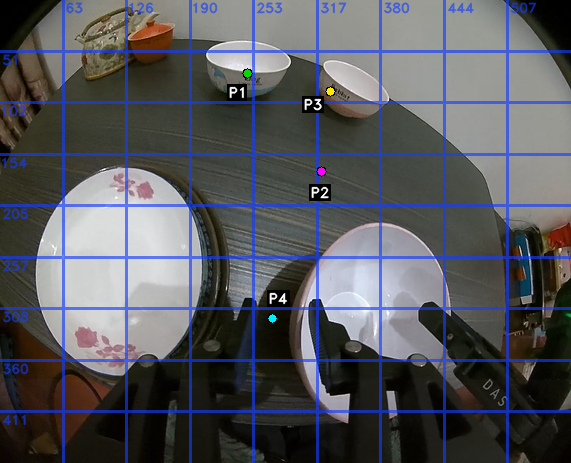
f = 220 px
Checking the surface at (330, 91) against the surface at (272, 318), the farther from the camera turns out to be the surface at (330, 91).
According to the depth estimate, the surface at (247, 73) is 0.198 m from the camera.
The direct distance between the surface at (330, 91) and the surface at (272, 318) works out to 0.303 m.
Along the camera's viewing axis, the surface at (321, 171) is 0.259 m out.
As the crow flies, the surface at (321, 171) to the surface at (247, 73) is 0.153 m.
